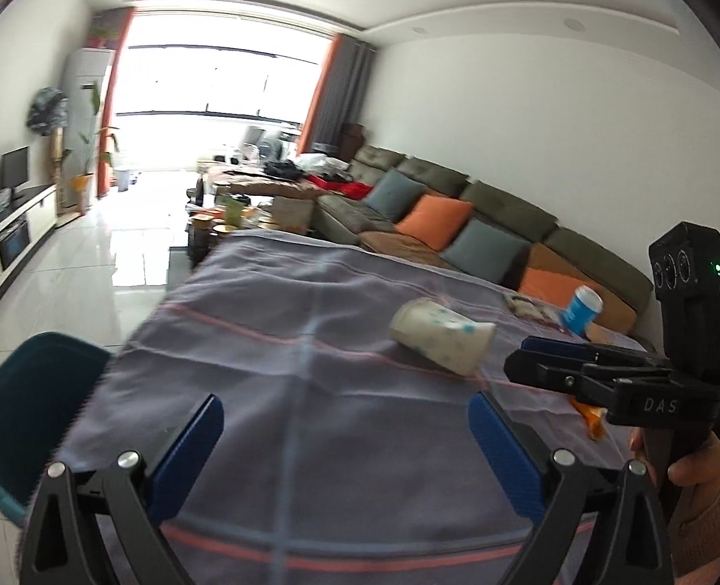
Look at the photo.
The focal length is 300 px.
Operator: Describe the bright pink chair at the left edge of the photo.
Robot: The chair at the left edge is dark teal, not bright pink.
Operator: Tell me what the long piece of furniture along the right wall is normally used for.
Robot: sitting and relaxing
Operator: Calculate the distance from the spot at pixel (327, 409) to the striped tablecloth seen at (298, 375). Give it in cm. Leave out the unit.
Robot: 3.1
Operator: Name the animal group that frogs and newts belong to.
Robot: amphibians
Operator: which one closer to camera, the spot at pixel (177, 282) or the blue can seen at (581, 310)?
Robot: blue can seen at (581, 310)
Operator: Range to the spot at pixel (254, 454)? Give it in cm. Leave out the unit.
Robot: 13.5
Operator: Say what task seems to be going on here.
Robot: handling objects on a table with grippers
